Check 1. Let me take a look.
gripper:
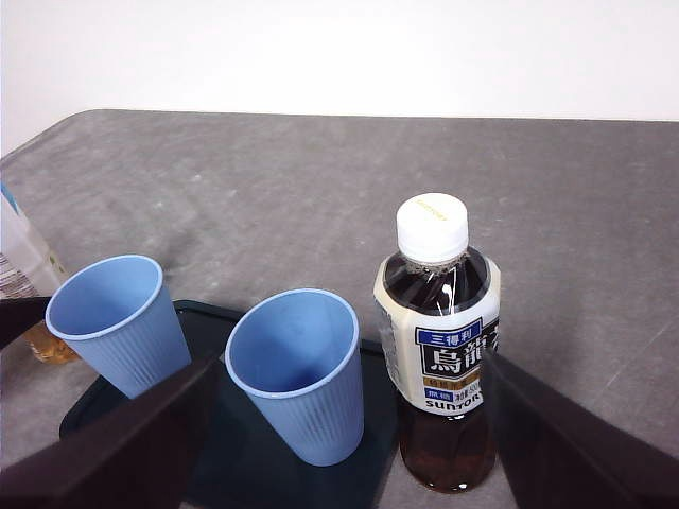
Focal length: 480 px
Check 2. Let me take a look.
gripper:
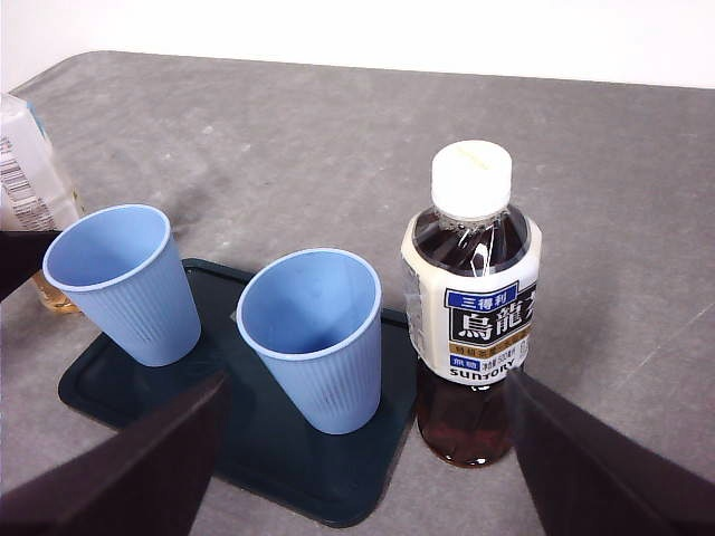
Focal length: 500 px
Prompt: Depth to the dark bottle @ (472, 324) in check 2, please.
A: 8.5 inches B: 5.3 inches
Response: A

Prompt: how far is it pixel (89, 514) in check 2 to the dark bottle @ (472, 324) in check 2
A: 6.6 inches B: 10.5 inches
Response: A

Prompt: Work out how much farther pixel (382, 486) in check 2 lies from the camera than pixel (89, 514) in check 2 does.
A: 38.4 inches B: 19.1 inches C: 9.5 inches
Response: C

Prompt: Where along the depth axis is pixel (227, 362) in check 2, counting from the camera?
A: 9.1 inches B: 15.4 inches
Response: B

